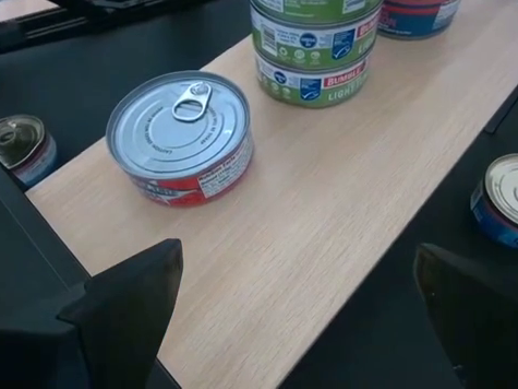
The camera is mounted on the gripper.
### Should you shift left or right to be lined up with the blue-and-red-labelled can at (416, 16)?
right

### How far are the pincers' tips from the green-labelled tin at (306, 48)? Report lengths in centimeters. Leave out the unit.
14.5

### what is distance of the blue-and-red-labelled can at (416, 16) to the camera
Report lengths in centimeters. Leave out the unit.
26.6

